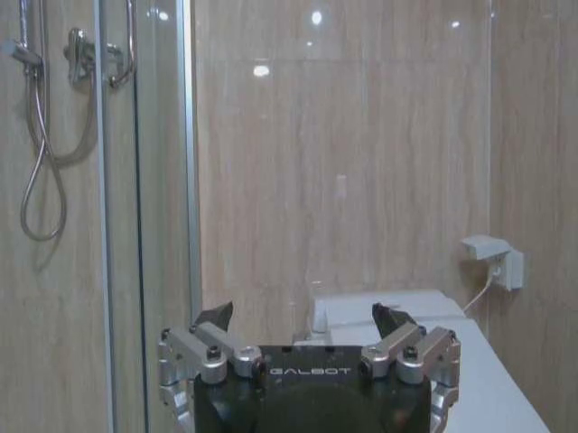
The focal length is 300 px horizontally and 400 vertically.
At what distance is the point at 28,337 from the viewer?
1.00m

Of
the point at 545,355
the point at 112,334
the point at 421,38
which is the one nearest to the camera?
the point at 112,334

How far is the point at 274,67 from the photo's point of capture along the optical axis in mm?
1024

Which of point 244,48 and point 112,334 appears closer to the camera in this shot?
point 112,334

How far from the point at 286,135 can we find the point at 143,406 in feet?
2.38

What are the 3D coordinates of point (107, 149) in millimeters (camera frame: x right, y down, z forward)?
(-356, -105, 570)

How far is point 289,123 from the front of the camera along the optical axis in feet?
3.38

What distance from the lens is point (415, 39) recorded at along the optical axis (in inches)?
40.99

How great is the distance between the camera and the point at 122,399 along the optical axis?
1.988ft

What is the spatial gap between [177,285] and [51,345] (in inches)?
18.78

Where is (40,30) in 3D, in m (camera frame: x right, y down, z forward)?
(-0.813, -0.467, 0.958)

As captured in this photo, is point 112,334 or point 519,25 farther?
point 519,25

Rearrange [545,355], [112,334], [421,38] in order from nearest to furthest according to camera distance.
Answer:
[112,334], [545,355], [421,38]

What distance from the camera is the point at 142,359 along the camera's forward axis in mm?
638

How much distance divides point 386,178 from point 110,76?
0.86 m

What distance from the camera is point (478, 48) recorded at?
1.05m

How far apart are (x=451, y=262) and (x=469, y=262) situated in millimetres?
69

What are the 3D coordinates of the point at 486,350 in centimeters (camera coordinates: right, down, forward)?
(46.7, 23.1, 68.8)

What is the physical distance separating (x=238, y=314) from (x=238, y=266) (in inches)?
4.94

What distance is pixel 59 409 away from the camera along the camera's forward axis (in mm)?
1004

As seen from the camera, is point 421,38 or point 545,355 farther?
point 421,38

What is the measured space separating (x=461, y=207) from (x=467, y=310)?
28.4 cm

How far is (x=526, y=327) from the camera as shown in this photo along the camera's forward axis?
939 millimetres
